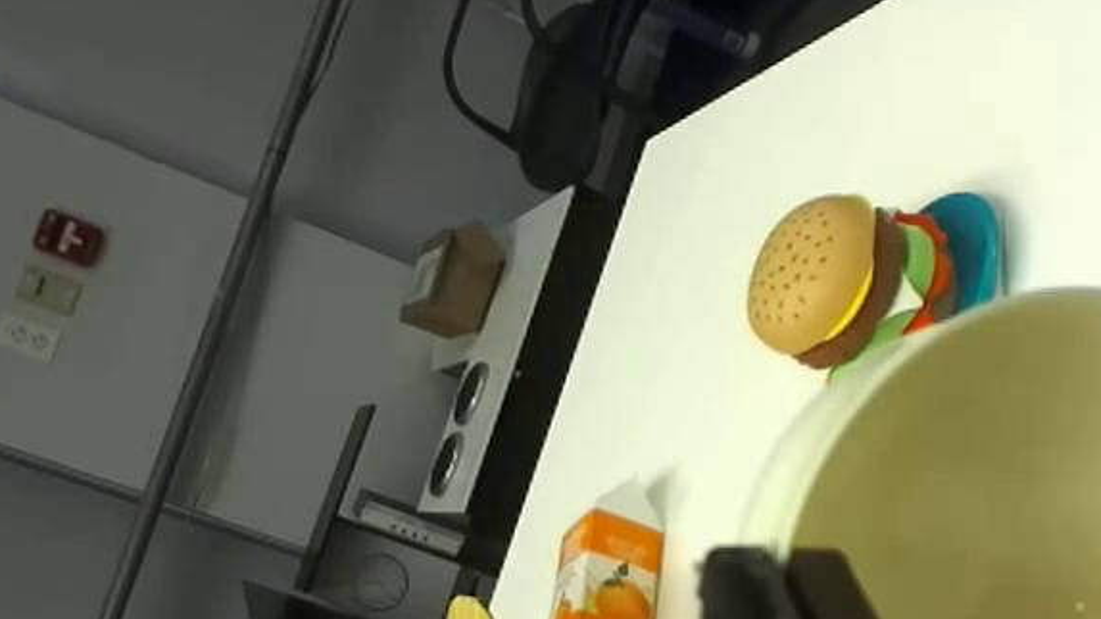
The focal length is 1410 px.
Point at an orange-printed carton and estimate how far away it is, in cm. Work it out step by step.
Pixel: (608, 591)
Edge pixels: (556, 575), (659, 588)
Size in the image = sqrt((659 - 556)^2 + (588 - 575)^2) = 104 px
True size: about 5.2 cm
Distance from the camera = focal length * true size / size in the image = 1410 * 5.2 / 104 = 70.5 cm
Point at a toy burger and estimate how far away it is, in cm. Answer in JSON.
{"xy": [827, 279], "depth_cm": 53.2}
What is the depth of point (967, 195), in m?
0.550
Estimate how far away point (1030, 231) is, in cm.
51.9
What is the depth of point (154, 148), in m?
2.839
